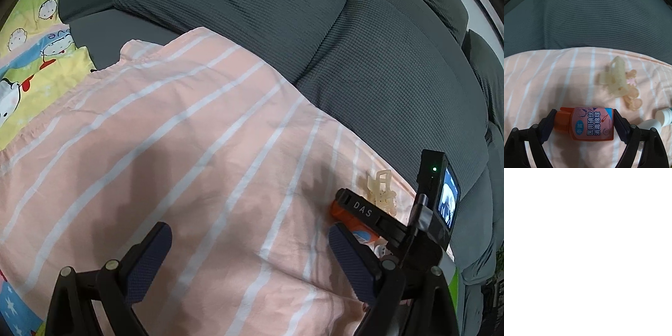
What's the distance to the orange bottle at (591,124) from the camera position? (Unit: cm) A rough figure will do. Spell it out.
Answer:
Nine centimetres.
Which is closer to the camera if you compare the pinkish clip at (634,95) and the spot at (559,126)?
Answer:
The spot at (559,126).
From this vantage point, how far off is the spot at (597,48)? (Unit: cm) A rough figure will do. Spell it out.
Answer:
Twenty-six centimetres.
Estimate how far from the lens the spot at (646,78) is. (Unit: cm) A rough figure will do. Spell it out.
Answer:
Nineteen centimetres.
Depth reading at the pale hair clip at (617,77)? (Unit: cm) A rough figure will do. Spell it out.
Answer:
Fourteen centimetres.
What's the distance from my viewpoint to the spot at (639,84)? (Unit: cm) A rough figure will do. Spell it out.
Answer:
Eighteen centimetres.
Taking the spot at (569,155) as the closer one, how much farther is the spot at (640,112)? (Unit: cm) A rough figure will do. Spell it out.
Answer:
Four centimetres.
